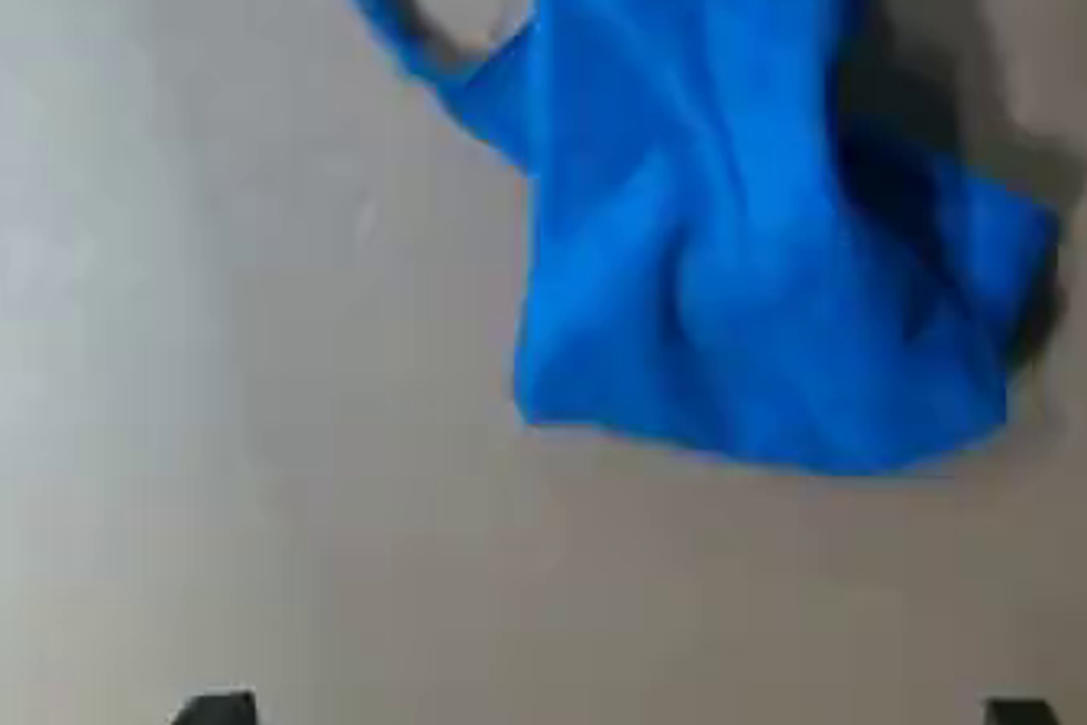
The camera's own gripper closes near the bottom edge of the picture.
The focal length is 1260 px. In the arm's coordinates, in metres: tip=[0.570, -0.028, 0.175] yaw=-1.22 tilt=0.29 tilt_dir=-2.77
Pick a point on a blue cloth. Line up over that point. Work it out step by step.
Blue cloth: at (745, 221)
Going straight down, the gripper lands at: (658, 277)
Offset right in the image ≈ 0.018 m
Offset up in the image ≈ 0.016 m
Image right, in the arm's axes = (cos(yaw), sin(yaw)) = (cos(-1.22), sin(-1.22)) = (0.344, -0.939)
Image up, in the arm's axes = (-sin(yaw), cos(yaw)) = (0.939, 0.344)
Move = offset right * image right + offset up * image up = 0.018 * (0.344, -0.939) + 0.016 * (0.939, 0.344) = (0.021, -0.011) m
New position = tip + move = (0.570, -0.028) + (0.021, -0.011) = (0.591, -0.039) m
Length of the move = sqrt(0.021^2 + (-0.011)^2) = 0.024 m
Lined up already (within 0.02 m)? 0.024 >= 0.02, so no
